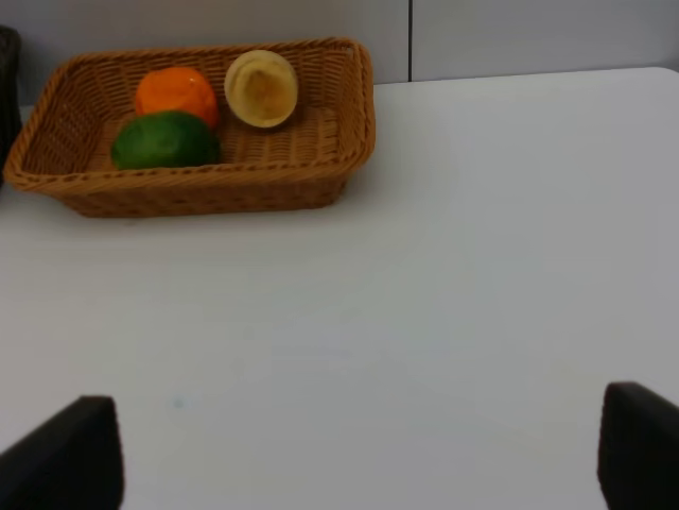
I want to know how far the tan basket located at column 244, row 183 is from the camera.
0.478 m
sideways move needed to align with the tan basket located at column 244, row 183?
Left by 0.073 m
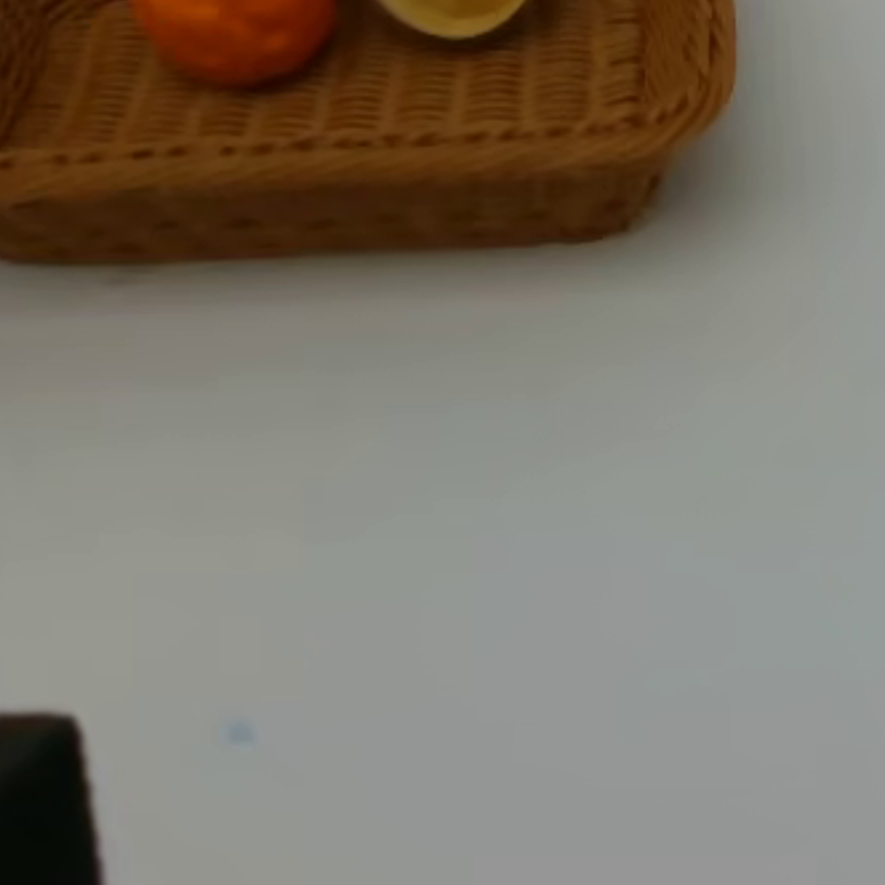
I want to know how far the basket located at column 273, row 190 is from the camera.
0.493 m
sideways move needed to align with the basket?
Left by 0.115 m
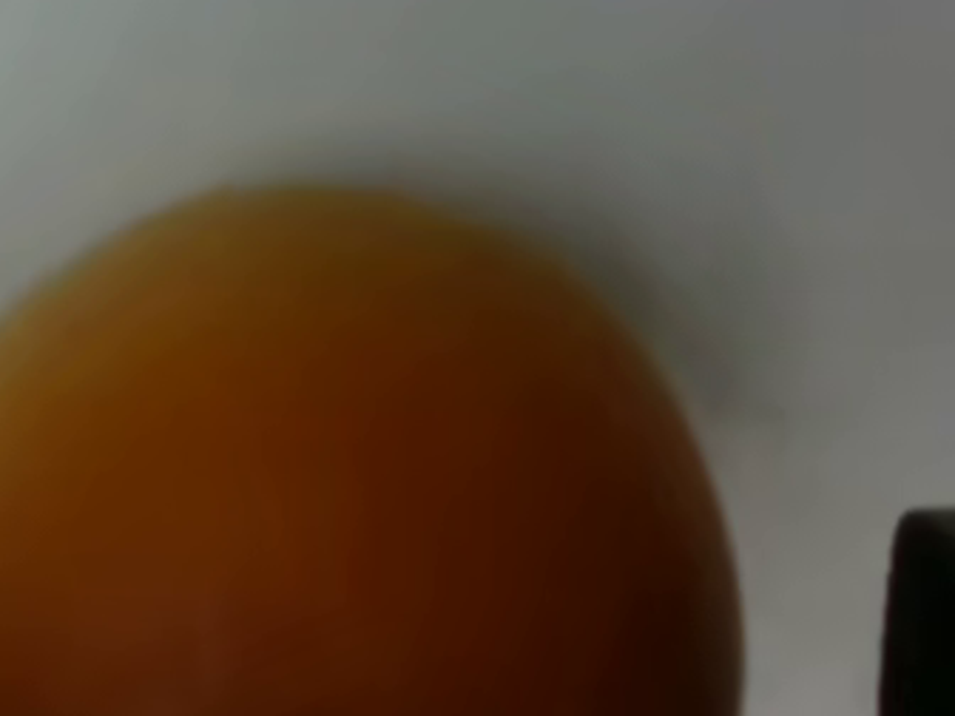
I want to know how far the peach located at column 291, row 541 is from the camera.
0.103 m
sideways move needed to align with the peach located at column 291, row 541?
Left by 0.001 m
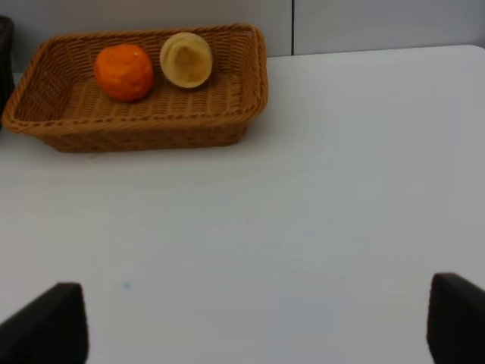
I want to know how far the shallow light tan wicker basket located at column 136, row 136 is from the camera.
0.524 m
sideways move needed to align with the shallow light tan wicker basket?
Left by 0.124 m
